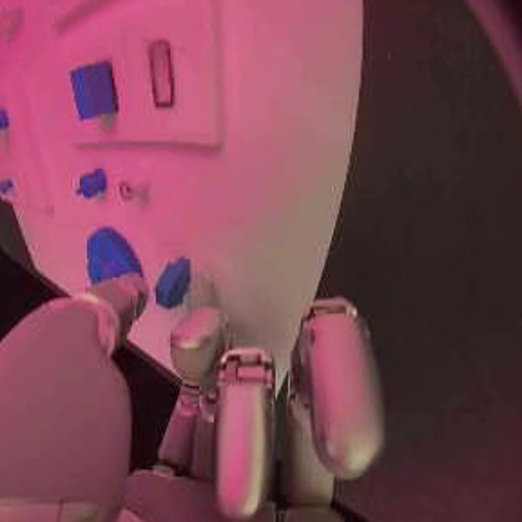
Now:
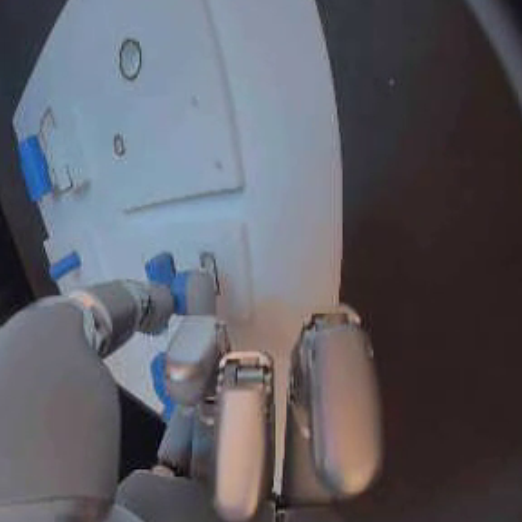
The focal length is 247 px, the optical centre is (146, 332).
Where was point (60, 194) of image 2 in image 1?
out of view
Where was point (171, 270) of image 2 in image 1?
[105, 83]
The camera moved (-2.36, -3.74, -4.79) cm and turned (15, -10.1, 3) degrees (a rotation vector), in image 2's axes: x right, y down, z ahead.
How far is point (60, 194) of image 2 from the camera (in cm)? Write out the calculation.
Match in image 1: out of view, so can't triangulate
Depth ≈ 27.1 cm
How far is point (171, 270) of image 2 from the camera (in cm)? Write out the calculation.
Match in image 1: (105, 83)
Lens distortion: too large to triangulate
Depth ≈ 17.8 cm
